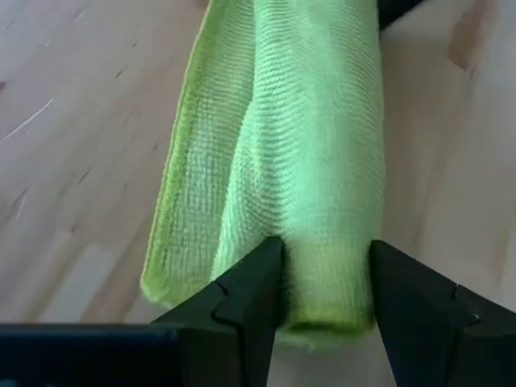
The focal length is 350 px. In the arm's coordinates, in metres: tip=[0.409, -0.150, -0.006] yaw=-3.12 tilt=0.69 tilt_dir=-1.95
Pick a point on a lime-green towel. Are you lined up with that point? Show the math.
Lime-green towel: at (275, 168)
Spot straight below the gripper: (330, 257)
Gap right in the image ~ -0.019 m
Gap up in the image ~ 0.026 m
Image right, in the arm's axes = (cos(yaw), sin(yaw)) = (cos(-3.12), sin(-3.12)) = (-1.000, -0.022)
Image up, in the arm's axes = (-sin(yaw), cos(yaw)) = (0.022, -1.000)
Move = gap right * image right + gap up * image up = -0.019 * (-1.000, -0.022) + 0.026 * (0.022, -1.000) = (0.020, -0.026) m
Goal = tip + move = (0.409, -0.150) + (0.020, -0.026) = (0.429, -0.176) m
Length of the move = sqrt(0.020**2 + (-0.026)**2) = 0.033 m
Lined up (within 0.02 m)? 0.033 >= 0.02, so no
